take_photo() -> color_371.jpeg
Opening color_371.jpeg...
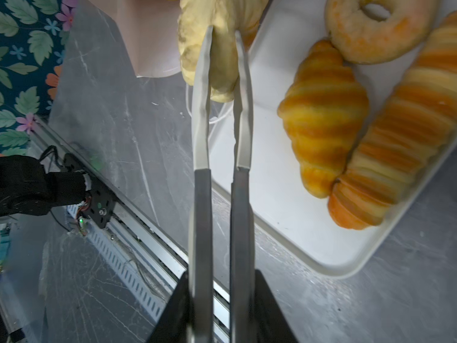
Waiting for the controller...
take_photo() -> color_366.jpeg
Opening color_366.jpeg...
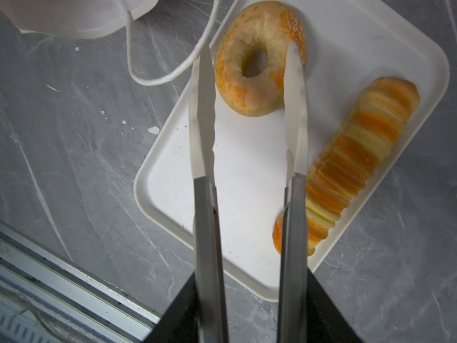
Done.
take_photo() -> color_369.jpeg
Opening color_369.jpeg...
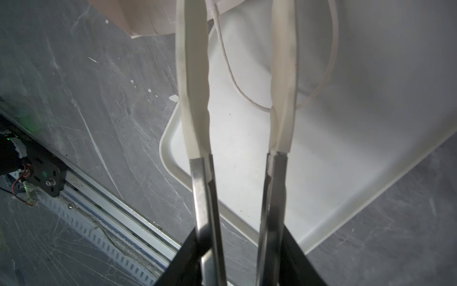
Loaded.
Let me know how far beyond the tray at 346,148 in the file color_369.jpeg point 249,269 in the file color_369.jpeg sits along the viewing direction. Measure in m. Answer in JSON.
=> {"estimate_m": 0.074}
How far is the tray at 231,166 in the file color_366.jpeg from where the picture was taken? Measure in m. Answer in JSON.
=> {"estimate_m": 0.219}
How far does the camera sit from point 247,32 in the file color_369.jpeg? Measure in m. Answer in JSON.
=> {"estimate_m": 0.159}
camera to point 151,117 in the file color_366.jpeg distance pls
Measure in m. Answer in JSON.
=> {"estimate_m": 0.230}
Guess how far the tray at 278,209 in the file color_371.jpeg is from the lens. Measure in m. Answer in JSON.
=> {"estimate_m": 0.254}
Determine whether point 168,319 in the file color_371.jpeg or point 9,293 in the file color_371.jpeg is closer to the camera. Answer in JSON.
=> {"estimate": "point 168,319 in the file color_371.jpeg"}
